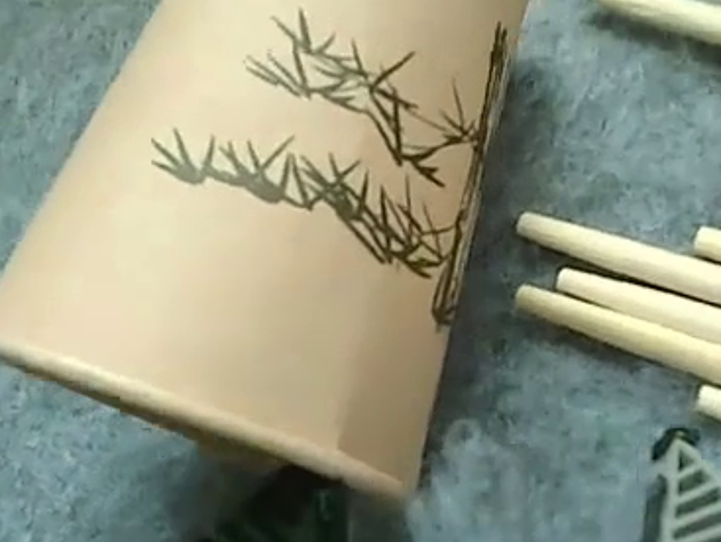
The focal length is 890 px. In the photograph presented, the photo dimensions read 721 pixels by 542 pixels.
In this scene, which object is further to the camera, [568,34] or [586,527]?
[568,34]

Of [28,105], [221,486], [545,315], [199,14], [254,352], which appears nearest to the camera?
[254,352]

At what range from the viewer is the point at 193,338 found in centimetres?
10.6

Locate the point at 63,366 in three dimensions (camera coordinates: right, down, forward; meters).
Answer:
(-0.035, 0.011, 0.105)

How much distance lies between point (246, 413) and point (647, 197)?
0.272 feet

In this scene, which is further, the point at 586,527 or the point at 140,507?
the point at 140,507

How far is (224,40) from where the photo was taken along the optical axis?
0.123 meters

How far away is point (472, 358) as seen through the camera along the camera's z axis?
0.516 ft

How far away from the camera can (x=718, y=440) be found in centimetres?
13.6

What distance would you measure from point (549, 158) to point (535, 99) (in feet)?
0.040

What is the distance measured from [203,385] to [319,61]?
4.6cm

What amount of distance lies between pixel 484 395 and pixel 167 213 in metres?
0.068

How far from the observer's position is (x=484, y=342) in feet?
0.515

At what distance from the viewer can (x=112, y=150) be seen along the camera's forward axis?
0.121 meters

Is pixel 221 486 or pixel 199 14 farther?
pixel 221 486

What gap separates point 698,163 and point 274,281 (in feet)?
0.261

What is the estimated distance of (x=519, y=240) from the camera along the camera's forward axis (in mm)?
159

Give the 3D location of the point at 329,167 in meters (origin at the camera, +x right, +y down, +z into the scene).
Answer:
(-0.004, -0.013, 0.117)

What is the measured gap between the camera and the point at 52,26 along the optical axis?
0.231 metres

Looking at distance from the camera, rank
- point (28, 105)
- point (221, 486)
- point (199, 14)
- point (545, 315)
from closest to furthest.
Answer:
point (199, 14)
point (545, 315)
point (221, 486)
point (28, 105)

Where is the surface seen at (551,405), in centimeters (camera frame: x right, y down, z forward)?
(3.2, 2.3, 14.9)

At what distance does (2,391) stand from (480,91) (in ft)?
0.445

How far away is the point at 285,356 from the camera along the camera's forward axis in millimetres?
108
